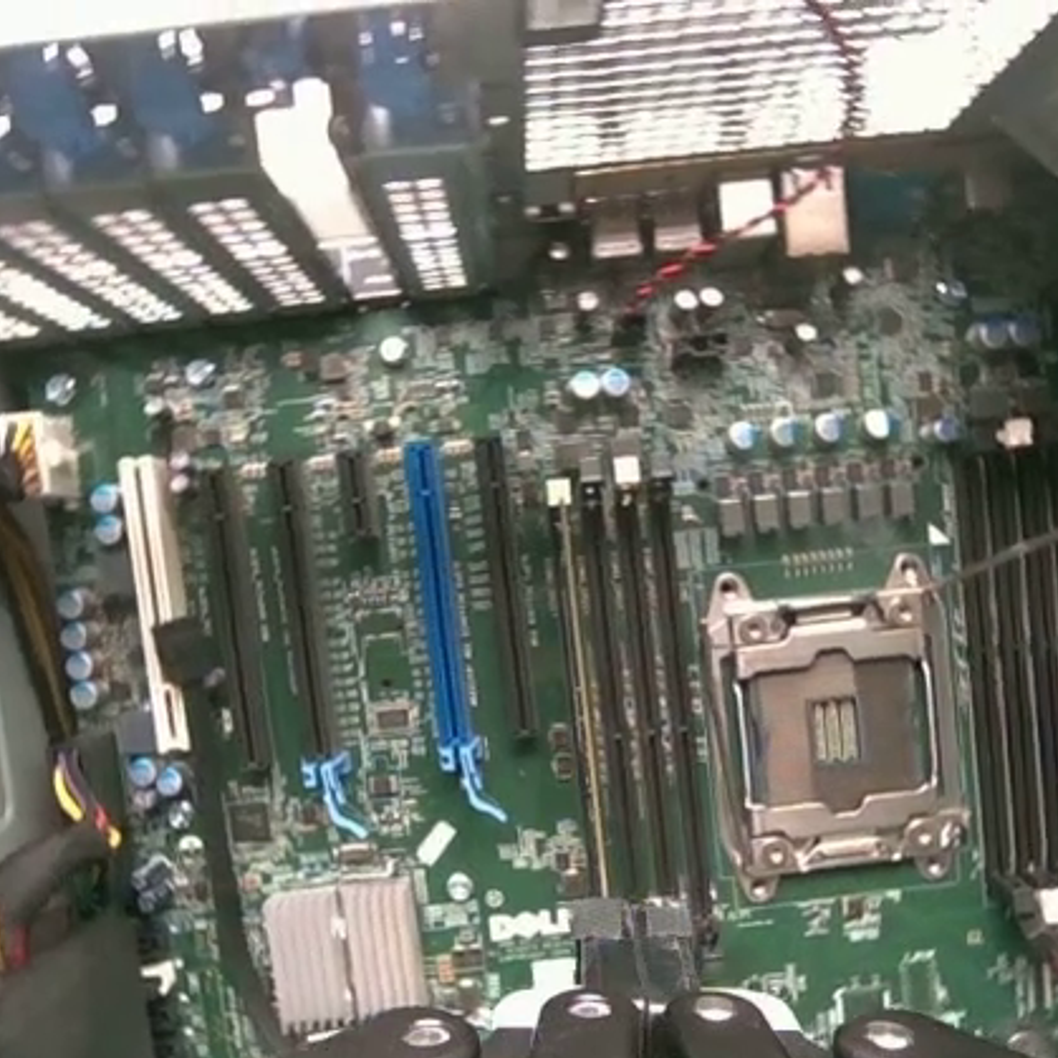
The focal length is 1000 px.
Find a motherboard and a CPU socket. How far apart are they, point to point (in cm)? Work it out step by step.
Motherboard: at (574, 594), depth ~ 29.7 cm
CPU socket: at (826, 688), depth ~ 30.9 cm
Gap across the image ~ 8.4 cm
Depth gap = 30.9 - 29.7 = 1.2 cm
Straight-line distance = sqrt(gap across the image**2 + depth gap**2) = sqrt(8.4**2 + 1.2**2) = 8.5 cm
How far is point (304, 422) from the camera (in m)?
0.30
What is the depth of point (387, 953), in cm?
30.5
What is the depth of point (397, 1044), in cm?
9.8
